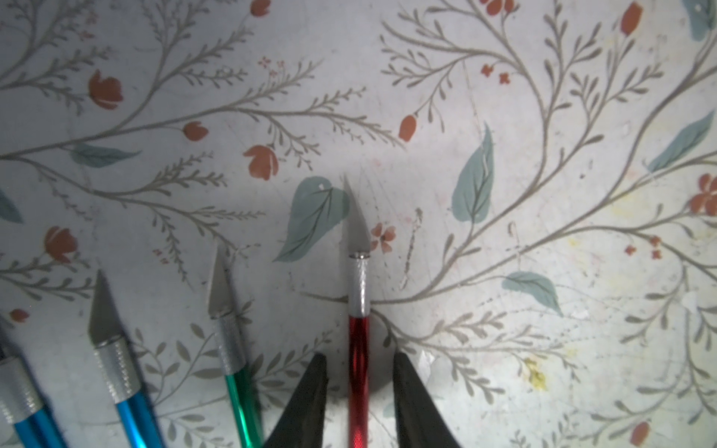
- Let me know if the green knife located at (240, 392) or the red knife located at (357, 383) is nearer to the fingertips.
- the red knife
